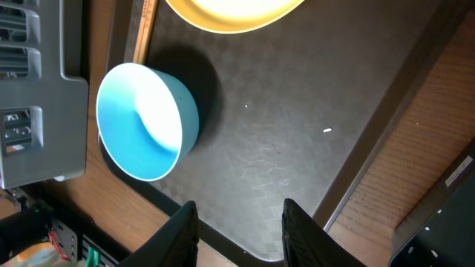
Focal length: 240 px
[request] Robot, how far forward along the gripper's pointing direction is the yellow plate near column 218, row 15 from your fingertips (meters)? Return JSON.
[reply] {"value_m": 0.176}
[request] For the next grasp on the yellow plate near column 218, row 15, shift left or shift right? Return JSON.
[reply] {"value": "left"}
